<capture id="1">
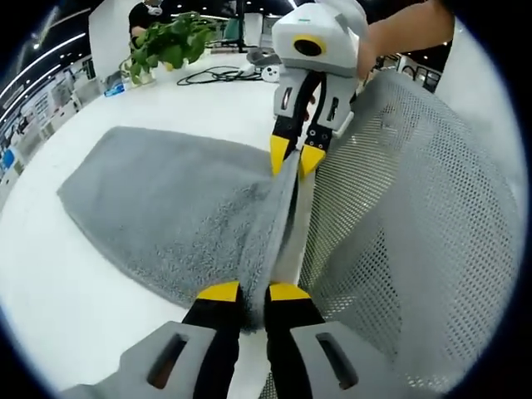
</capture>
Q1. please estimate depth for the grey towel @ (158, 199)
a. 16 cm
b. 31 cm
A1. a

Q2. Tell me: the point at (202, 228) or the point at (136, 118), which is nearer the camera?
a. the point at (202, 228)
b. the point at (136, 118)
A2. a

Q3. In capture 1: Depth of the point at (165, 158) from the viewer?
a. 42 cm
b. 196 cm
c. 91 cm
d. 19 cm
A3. d

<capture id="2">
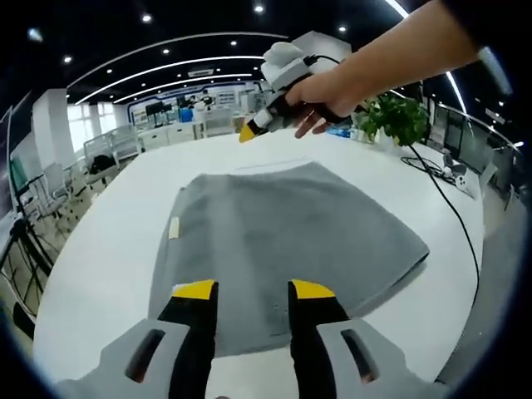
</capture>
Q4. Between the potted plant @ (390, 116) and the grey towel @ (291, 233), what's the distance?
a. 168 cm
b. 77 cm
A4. b

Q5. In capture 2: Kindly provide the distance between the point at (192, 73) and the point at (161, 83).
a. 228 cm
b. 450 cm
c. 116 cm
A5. c

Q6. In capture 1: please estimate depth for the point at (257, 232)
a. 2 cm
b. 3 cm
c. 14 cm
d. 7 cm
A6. c

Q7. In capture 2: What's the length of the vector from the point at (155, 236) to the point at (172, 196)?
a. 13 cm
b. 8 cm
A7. a

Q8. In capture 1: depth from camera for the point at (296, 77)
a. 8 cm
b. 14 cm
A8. b

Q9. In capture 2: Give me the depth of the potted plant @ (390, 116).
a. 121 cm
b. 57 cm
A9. b

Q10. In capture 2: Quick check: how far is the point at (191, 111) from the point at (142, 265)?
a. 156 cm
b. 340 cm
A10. b

